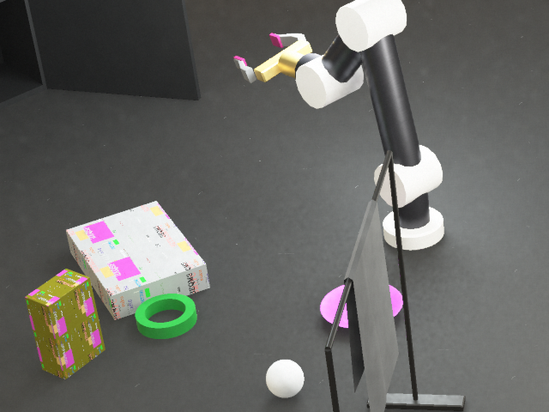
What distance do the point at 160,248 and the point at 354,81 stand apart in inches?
19.03

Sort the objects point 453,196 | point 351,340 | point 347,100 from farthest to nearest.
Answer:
point 347,100 > point 453,196 > point 351,340

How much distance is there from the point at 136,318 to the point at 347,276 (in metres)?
0.894

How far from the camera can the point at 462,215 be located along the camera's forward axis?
3339 millimetres

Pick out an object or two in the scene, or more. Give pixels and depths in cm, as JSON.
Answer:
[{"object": "ball", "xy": [285, 378], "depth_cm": 287.4}, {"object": "box", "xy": [136, 258], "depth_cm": 325.2}]

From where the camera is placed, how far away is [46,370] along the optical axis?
306.5 centimetres

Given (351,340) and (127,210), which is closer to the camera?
(351,340)

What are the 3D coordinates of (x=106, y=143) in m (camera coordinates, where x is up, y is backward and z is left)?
(0.136, -3.781, 0.367)

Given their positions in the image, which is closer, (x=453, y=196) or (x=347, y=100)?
(x=453, y=196)

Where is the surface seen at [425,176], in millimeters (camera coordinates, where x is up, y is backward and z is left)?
(55, -3202, -279)

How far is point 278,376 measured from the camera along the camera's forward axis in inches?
113.26

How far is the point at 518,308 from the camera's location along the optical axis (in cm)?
305.1

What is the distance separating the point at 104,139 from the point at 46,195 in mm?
243

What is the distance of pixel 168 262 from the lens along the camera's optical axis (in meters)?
3.227

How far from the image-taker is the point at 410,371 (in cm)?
281.5

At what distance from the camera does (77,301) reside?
301.4 centimetres

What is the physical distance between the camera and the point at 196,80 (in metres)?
3.876

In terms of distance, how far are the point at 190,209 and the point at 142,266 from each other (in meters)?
0.295
